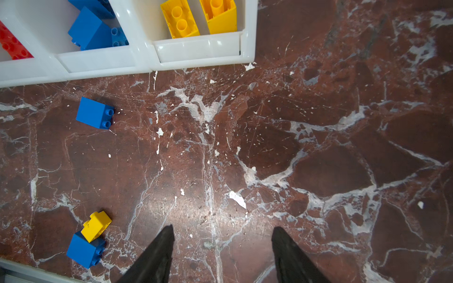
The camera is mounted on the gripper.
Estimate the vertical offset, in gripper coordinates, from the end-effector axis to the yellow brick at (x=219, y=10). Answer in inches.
5.0 in up
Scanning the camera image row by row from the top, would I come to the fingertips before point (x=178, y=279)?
yes
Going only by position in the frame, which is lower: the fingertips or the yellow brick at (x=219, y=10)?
the fingertips
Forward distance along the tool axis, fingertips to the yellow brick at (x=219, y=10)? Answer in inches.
roughly 5.6 in
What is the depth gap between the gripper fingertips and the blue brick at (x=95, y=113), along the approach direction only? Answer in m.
roughly 0.148 m
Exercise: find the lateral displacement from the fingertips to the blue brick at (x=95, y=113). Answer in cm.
16.7 cm to the left
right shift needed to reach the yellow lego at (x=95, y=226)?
no
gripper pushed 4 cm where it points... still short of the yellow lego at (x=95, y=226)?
yes
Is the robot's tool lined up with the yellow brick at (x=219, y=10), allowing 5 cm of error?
no
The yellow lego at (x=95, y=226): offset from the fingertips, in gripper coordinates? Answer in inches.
6.6 in to the left, 4.1 in down, 3.3 in forward
